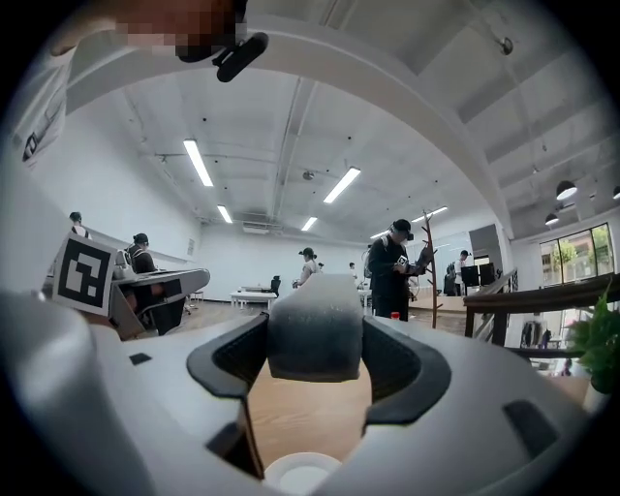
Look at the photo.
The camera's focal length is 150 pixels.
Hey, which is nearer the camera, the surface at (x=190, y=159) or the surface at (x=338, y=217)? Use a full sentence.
Of the surface at (x=190, y=159) and the surface at (x=338, y=217), nearest the camera position is the surface at (x=190, y=159).
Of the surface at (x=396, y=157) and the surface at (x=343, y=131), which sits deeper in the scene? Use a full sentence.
Of the surface at (x=396, y=157) and the surface at (x=343, y=131), the camera is farther from the surface at (x=396, y=157).
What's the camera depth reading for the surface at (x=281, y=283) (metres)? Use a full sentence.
The camera is separated from the surface at (x=281, y=283) by 6.03 m.
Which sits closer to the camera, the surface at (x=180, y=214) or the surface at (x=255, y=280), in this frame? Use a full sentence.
Looking at the surface at (x=180, y=214) and the surface at (x=255, y=280), the camera sits closer to the surface at (x=180, y=214).
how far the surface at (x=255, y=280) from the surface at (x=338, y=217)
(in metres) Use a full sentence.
The surface at (x=255, y=280) and the surface at (x=338, y=217) are 4.32 m apart.
